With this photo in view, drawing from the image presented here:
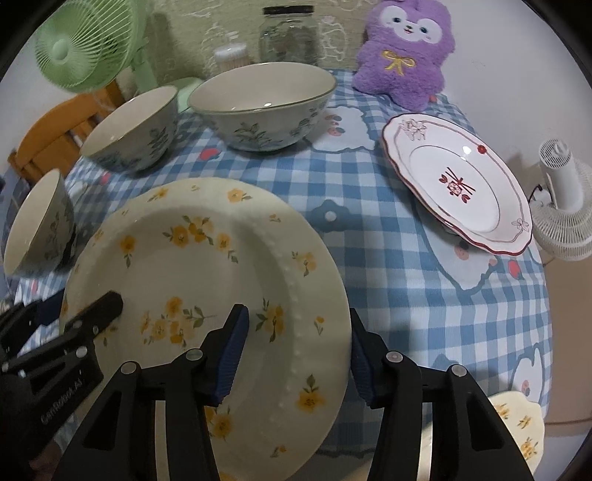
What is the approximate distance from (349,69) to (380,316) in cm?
41.9

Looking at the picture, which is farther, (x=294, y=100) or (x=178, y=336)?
(x=294, y=100)

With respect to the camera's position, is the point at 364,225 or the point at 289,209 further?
the point at 364,225

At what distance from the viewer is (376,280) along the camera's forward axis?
5.67 inches

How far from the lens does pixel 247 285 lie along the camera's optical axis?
0.129 meters

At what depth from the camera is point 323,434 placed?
0.074m

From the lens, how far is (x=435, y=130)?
192 mm

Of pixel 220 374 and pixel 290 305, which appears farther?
pixel 290 305

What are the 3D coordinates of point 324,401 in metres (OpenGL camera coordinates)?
(0.013, -0.062, -0.082)

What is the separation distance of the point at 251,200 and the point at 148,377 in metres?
0.109

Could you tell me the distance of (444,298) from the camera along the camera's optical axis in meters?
0.135

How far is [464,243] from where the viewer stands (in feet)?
0.503

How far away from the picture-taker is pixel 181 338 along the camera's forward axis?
12.4 centimetres

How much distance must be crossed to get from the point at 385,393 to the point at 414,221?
0.141 meters

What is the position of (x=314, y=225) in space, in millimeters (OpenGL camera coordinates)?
(15, 21, -166)

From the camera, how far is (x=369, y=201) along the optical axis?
0.569 ft

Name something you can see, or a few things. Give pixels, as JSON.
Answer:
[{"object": "small white fan", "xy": [562, 207]}]

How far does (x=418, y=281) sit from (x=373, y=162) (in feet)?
0.384
